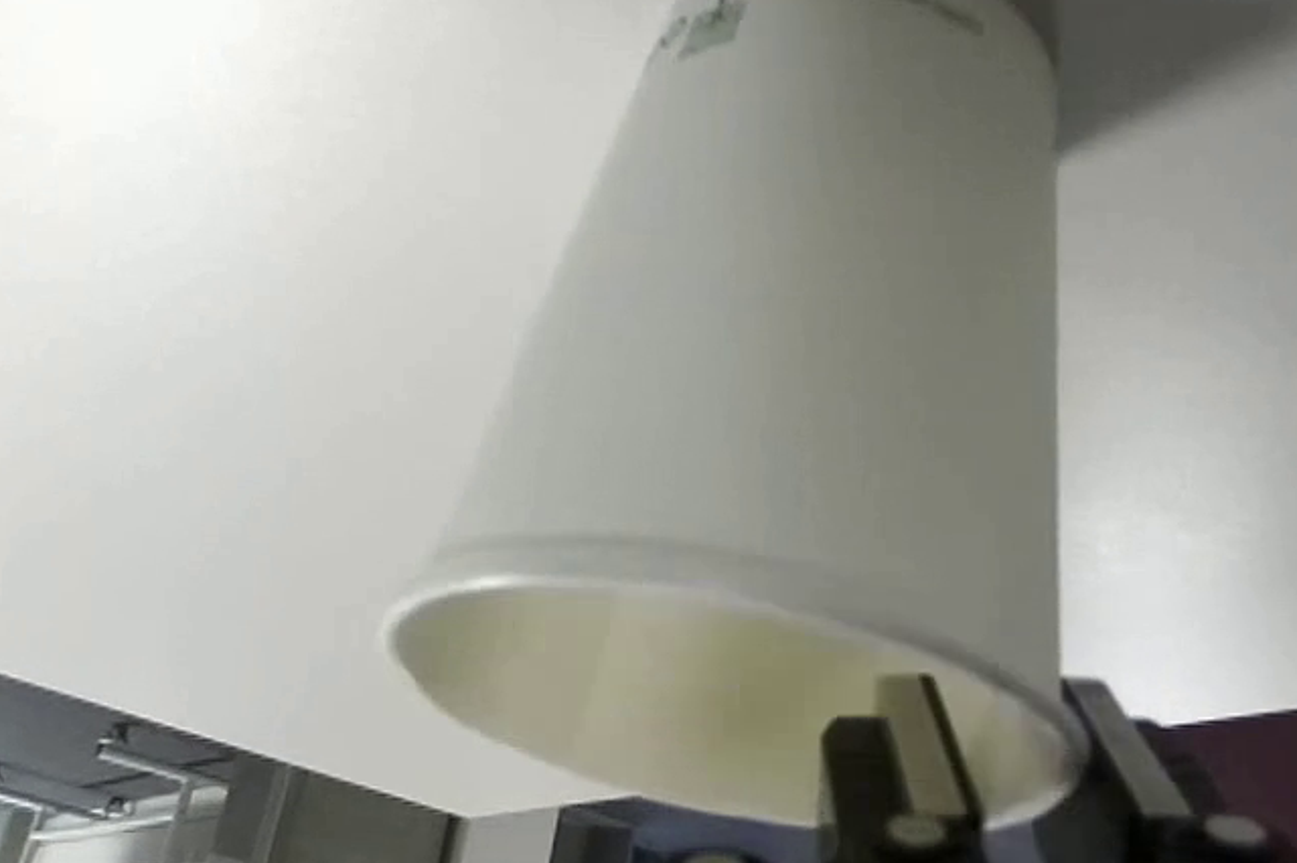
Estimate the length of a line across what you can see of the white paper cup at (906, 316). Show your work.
Real span ≈ 11.0 cm
Endpoints: (678, 806), (1037, 39)
Span in pixels = √((1037 - 678)² + (806 - 39)²) = 847 px
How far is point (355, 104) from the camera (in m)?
0.21
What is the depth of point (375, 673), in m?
0.48
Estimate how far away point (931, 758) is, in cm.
13.8
